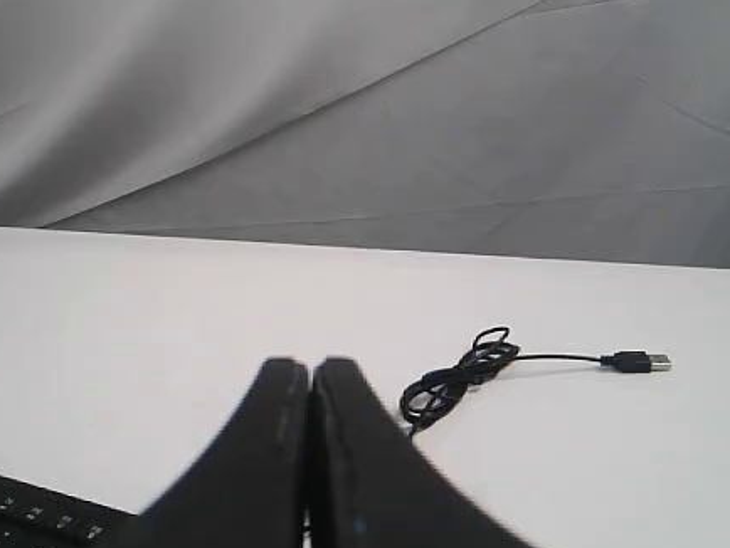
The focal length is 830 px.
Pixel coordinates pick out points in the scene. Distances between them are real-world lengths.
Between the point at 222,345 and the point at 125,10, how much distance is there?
2.199ft

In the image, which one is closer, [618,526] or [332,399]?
[332,399]

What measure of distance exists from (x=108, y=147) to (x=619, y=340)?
0.854 meters

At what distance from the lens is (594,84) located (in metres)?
1.017

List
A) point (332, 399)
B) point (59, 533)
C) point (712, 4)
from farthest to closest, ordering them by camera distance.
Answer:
point (712, 4) → point (59, 533) → point (332, 399)

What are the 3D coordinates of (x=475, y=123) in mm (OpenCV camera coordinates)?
(142, -195, 1078)

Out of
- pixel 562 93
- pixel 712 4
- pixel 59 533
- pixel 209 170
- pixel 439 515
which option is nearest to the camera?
pixel 439 515

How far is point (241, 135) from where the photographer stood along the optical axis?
1.153 metres

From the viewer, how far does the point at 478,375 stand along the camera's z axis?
0.524m

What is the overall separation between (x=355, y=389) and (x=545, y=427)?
1.323ft

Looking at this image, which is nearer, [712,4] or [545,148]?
[712,4]

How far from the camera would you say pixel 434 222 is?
1.156 meters

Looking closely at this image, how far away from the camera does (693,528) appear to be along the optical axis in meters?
0.412

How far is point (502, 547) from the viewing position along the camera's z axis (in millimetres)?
71

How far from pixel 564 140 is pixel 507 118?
75mm

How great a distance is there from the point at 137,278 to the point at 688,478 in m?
0.459

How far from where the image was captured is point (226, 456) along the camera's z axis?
8.6 cm

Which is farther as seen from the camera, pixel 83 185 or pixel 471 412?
pixel 83 185

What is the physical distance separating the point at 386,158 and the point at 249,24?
25.7 cm

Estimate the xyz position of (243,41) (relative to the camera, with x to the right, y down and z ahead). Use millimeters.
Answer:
(-163, -313, 1090)

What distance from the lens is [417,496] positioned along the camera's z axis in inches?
3.14

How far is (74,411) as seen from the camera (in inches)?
20.76

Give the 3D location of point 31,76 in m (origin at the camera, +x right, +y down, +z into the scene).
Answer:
(-0.474, -0.281, 1.138)
